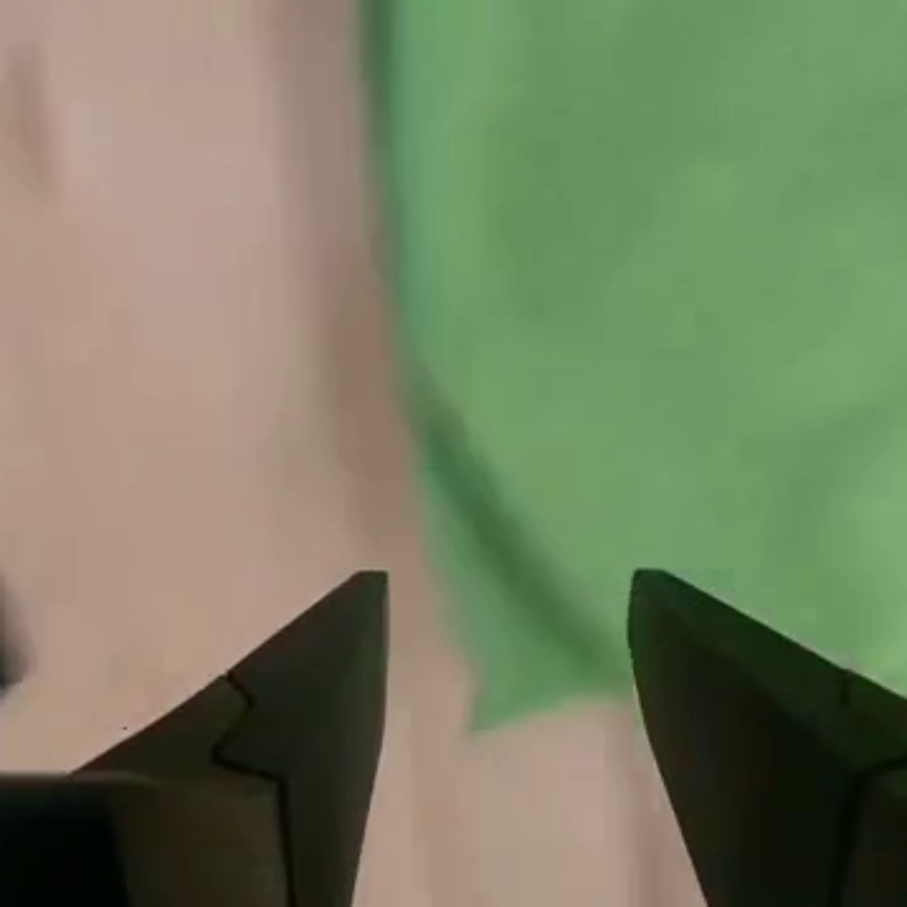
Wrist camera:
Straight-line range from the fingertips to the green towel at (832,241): 10.0 cm.
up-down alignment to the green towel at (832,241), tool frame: Up by 3.9 cm.
